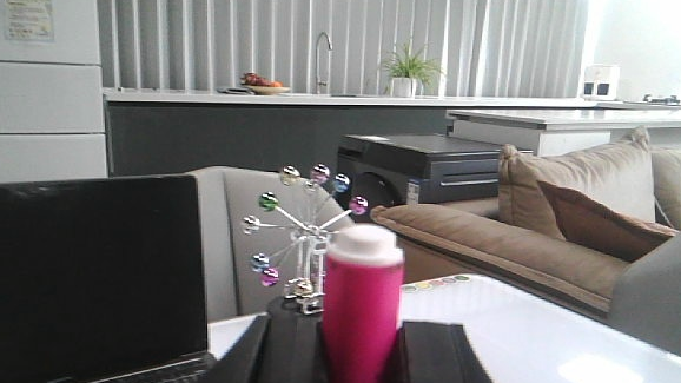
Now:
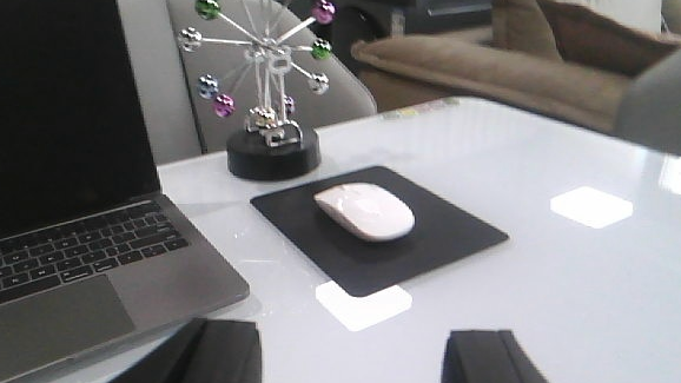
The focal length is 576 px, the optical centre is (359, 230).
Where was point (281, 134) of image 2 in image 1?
[314, 303]
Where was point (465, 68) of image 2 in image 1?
[474, 239]
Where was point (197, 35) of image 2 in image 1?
[256, 221]
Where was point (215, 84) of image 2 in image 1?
[266, 261]
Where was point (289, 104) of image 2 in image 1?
[324, 277]
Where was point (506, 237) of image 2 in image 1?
out of view
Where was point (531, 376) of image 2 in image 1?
on the gripper
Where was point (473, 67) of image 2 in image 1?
[481, 238]
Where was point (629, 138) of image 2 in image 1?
[624, 319]
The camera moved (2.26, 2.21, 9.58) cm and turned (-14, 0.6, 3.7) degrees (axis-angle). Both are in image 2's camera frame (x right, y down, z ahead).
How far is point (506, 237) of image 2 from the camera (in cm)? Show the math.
In image 1: out of view, so can't triangulate
Estimated depth ≈ 50.8 cm
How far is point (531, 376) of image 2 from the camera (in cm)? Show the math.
In image 1: it moves with the camera, so can't triangulate
Estimated depth ≈ 9.5 cm
